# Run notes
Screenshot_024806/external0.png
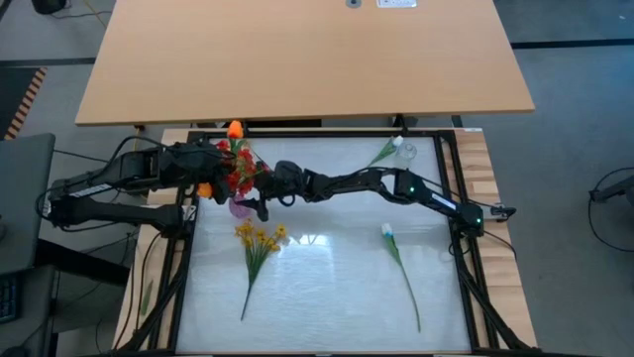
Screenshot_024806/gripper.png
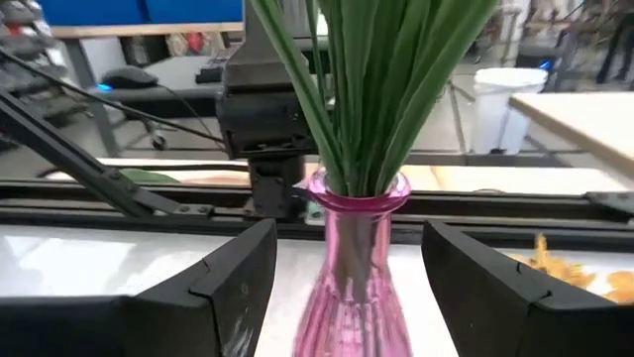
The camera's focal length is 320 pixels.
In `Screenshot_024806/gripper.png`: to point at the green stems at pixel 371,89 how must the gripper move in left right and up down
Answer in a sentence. Slide 0.7 cm right and 4.6 cm up.
